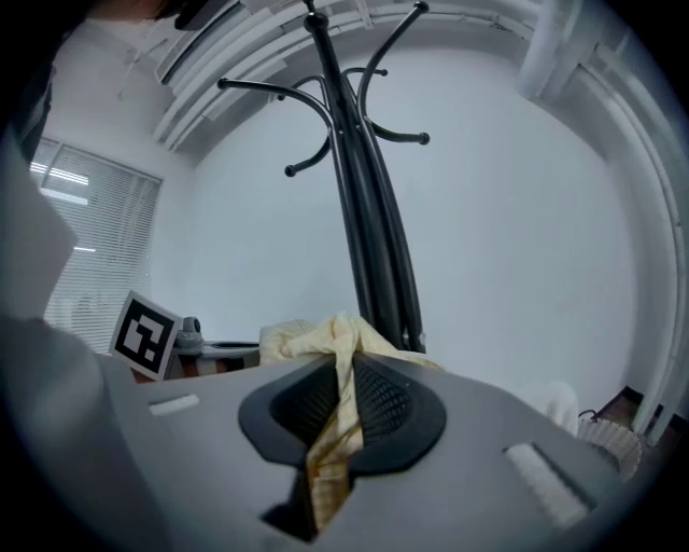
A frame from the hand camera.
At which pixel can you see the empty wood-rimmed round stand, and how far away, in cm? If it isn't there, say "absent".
absent
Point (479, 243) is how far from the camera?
44.5 cm
